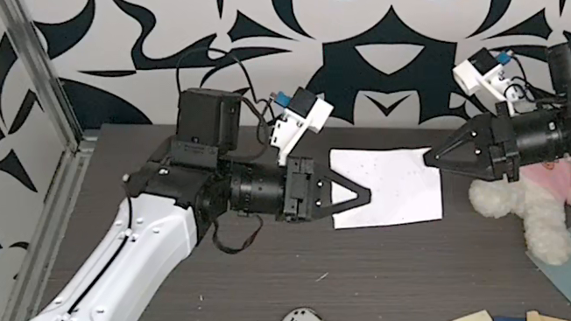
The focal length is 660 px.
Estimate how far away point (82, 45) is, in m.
1.118
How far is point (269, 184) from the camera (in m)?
0.700
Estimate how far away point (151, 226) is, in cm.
56.9
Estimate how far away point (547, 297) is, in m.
1.016
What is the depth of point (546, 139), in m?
0.701
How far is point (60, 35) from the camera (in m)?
1.100
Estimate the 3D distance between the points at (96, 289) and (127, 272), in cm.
2.8
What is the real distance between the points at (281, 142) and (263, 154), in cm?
3.0
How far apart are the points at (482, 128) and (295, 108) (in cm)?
20.5
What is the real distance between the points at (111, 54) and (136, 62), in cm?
4.2
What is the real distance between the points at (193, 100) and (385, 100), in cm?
60.8
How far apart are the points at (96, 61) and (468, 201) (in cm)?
67.5
